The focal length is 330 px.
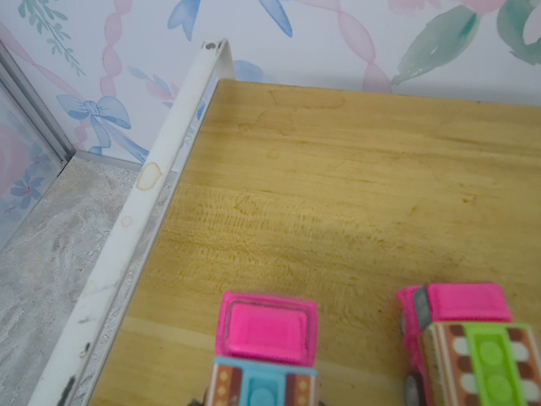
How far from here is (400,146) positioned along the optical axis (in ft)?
0.551

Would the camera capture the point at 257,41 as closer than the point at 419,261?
No

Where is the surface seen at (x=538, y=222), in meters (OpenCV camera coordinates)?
(0.109, 0.008, 0.141)

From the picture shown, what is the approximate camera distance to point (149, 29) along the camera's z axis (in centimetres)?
43.5

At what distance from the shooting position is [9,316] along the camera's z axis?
0.469 m

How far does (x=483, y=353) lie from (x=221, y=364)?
0.065 m

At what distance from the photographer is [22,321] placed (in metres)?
0.465

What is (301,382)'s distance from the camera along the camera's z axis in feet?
0.240

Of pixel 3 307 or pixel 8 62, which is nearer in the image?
pixel 3 307

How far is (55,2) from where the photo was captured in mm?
443

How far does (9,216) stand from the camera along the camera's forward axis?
602mm

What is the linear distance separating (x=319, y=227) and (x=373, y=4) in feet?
0.944

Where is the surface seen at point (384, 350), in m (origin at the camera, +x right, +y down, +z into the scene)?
(0.040, 0.049, 0.115)

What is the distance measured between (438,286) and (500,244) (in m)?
0.056

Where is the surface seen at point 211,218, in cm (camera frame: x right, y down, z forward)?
(-2.7, 0.7, 14.8)

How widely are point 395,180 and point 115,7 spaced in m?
0.427

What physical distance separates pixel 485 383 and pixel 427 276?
5.3cm

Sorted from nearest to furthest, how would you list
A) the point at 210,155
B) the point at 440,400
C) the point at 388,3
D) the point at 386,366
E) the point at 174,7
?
the point at 440,400 < the point at 386,366 < the point at 210,155 < the point at 388,3 < the point at 174,7

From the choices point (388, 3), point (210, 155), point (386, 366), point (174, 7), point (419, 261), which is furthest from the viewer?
point (174, 7)

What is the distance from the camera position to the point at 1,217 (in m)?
0.589

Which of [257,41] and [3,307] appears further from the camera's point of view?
[3,307]

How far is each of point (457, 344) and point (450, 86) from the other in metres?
0.364

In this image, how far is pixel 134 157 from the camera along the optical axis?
25.50 inches
